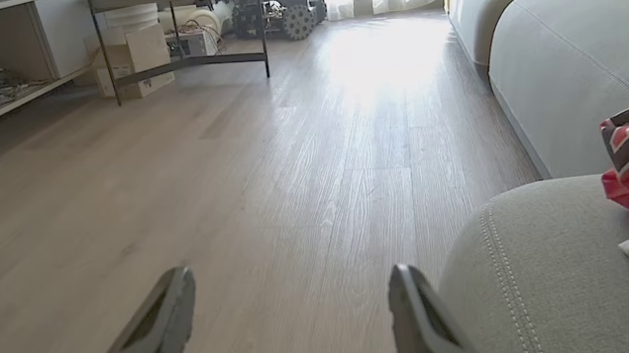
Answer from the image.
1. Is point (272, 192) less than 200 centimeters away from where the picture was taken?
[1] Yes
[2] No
1
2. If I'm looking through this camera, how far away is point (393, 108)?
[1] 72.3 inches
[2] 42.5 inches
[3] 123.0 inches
1
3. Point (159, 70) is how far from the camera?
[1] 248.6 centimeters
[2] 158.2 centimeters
1
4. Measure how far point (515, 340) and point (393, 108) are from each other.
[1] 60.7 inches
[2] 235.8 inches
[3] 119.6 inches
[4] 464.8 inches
1
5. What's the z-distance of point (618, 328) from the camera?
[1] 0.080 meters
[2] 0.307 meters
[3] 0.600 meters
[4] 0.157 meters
2
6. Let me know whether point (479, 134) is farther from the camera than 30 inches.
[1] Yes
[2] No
1
